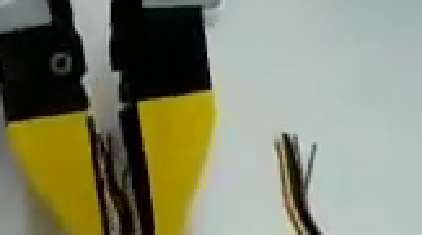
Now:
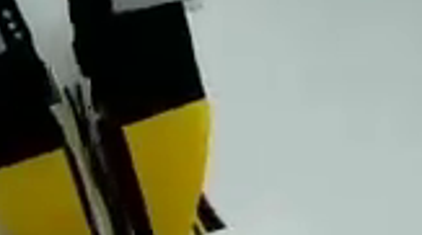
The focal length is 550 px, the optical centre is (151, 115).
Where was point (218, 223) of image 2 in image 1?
out of view
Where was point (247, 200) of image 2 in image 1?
[340, 232]
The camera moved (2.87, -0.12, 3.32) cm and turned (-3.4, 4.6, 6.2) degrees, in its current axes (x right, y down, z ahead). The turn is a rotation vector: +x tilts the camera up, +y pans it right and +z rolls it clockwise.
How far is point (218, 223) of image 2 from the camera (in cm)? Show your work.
Match in image 1: out of view, so can't triangulate
Depth ≈ 15.9 cm
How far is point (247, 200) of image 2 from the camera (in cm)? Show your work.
Match in image 1: (340, 232)
Lens distortion: too large to triangulate
Depth ≈ 16.7 cm
